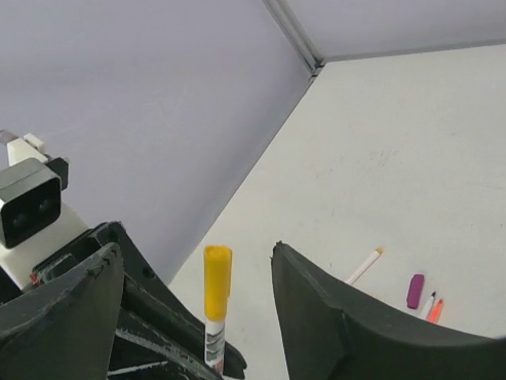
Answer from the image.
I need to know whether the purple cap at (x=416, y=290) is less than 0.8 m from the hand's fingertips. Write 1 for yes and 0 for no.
1
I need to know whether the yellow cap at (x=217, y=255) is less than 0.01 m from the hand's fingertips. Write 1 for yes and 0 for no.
0
